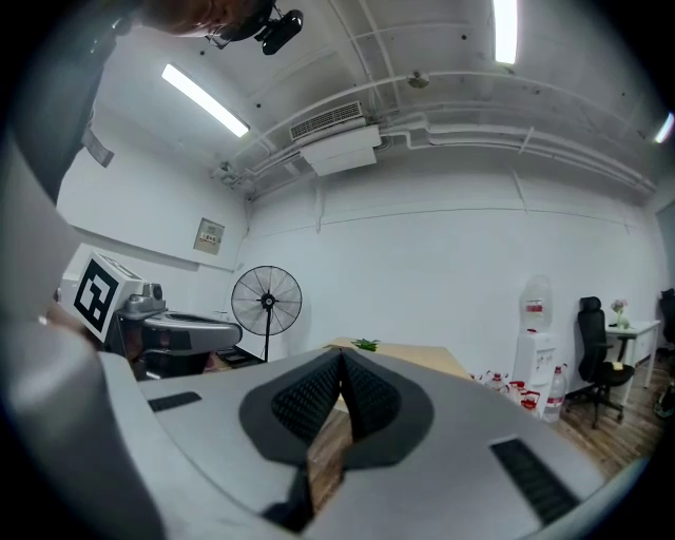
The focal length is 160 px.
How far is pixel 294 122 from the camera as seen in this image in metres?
1.617

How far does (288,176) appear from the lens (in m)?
2.540

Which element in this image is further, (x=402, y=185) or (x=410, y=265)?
(x=402, y=185)

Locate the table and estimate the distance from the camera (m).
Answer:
(422,360), 0.920 m

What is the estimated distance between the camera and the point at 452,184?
147.5 cm

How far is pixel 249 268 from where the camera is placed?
2.544m

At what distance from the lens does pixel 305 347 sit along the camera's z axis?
180.9 cm

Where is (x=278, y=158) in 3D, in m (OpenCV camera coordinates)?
(-0.916, -1.650, 2.014)

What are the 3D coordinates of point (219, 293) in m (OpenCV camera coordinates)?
(-2.131, 0.431, 2.417)

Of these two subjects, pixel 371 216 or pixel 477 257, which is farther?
pixel 371 216

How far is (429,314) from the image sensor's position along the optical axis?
134.2cm

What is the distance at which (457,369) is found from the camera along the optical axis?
2.281 feet

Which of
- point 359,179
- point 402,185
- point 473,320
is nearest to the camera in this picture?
point 473,320

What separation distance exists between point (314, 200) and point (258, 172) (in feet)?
3.701

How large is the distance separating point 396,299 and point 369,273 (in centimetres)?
38.1

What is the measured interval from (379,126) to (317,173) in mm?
1004

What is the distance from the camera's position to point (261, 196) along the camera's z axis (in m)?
2.829

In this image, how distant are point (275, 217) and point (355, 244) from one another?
1596 mm
